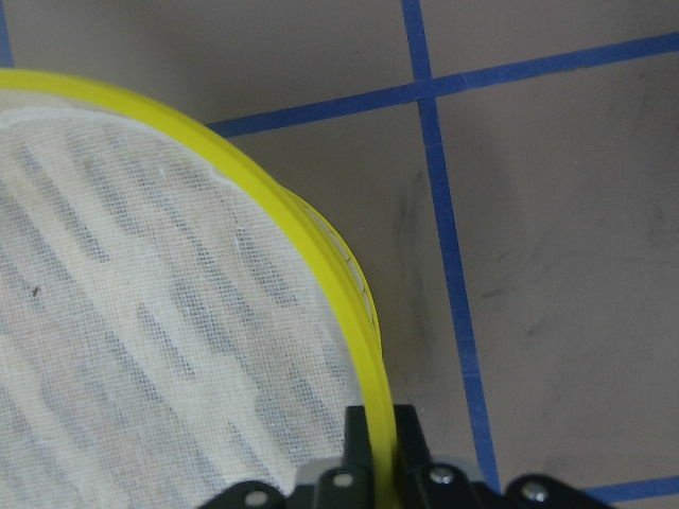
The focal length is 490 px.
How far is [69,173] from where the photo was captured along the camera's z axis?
163mm

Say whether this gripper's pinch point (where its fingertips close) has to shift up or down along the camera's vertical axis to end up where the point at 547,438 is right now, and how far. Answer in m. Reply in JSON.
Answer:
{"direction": "down", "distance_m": 0.044}

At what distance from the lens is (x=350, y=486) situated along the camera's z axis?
11.0 centimetres

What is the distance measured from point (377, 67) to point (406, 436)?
20.8 cm

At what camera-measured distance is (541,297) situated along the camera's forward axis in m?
0.271

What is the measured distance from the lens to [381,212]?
27.7cm

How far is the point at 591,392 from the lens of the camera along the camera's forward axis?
27.0 cm

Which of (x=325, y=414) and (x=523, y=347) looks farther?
(x=523, y=347)

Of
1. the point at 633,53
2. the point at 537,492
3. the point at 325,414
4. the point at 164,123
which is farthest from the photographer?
the point at 633,53

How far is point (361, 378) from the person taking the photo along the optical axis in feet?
0.427

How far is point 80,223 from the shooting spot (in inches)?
6.52

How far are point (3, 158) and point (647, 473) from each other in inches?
13.25

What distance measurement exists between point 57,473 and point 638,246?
0.942 feet

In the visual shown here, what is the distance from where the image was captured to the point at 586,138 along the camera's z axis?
267 mm

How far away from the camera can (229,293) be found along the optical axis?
163mm

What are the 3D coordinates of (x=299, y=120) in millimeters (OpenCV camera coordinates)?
(-26, -75, 279)

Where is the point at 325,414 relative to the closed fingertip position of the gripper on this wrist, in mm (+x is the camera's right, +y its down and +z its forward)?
(-18, -7, 1)

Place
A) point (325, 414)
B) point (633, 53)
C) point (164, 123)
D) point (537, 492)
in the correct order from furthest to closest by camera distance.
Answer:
point (633, 53) > point (325, 414) > point (164, 123) > point (537, 492)

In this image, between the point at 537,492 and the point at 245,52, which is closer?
the point at 537,492

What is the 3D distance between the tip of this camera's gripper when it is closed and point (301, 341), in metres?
0.039

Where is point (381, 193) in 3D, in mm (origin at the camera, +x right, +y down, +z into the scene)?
(20, -33, 276)

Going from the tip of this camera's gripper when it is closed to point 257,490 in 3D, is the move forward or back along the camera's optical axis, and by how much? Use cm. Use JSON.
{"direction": "back", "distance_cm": 5.4}

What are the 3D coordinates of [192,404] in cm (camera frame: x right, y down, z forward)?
(-5.2, 5.2, 16.5)

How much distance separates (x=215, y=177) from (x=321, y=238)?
0.047 meters

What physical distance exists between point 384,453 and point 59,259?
12.4 centimetres
